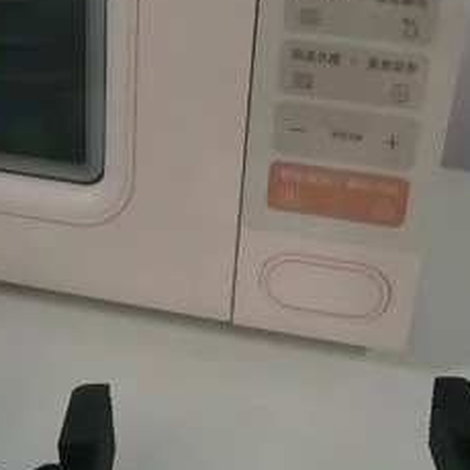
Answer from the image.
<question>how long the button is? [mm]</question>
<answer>56mm</answer>
